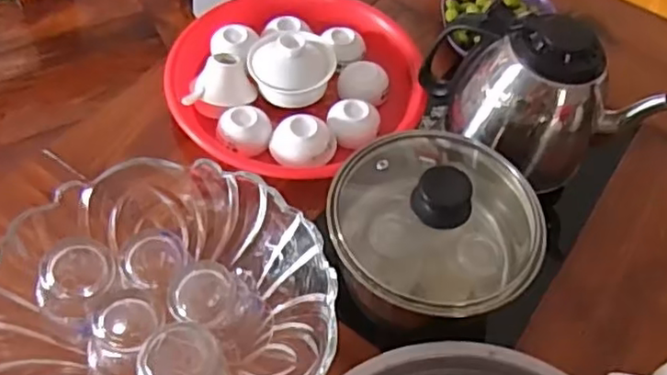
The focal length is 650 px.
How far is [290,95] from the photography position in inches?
24.69

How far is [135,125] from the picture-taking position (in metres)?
0.631

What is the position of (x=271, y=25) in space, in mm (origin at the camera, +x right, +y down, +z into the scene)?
(-67, -174, 698)

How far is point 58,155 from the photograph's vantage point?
1.979 feet

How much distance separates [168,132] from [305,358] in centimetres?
29.2

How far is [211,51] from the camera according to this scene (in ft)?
2.191

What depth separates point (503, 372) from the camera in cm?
44.9

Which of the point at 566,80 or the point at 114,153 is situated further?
the point at 114,153

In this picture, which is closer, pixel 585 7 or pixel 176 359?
pixel 176 359

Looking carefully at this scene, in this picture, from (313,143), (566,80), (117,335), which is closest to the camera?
(117,335)

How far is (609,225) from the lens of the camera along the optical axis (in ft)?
1.934

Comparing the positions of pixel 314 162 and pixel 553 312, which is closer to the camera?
pixel 553 312

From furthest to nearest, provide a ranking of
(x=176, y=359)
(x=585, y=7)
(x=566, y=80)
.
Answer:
(x=585, y=7), (x=566, y=80), (x=176, y=359)

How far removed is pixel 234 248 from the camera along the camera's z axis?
0.509 metres

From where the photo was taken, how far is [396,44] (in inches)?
26.96

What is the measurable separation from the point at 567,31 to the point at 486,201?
152 mm

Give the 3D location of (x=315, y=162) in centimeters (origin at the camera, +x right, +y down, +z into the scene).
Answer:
(-1.7, -2.4, 60.6)

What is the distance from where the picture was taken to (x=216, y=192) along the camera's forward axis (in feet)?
1.645

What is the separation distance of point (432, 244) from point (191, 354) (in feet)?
0.678

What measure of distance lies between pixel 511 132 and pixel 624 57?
276 mm

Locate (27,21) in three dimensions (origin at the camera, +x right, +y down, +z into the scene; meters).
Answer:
(-0.569, -0.308, 1.205)

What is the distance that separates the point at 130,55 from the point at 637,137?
88.2 cm

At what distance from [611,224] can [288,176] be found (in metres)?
0.298
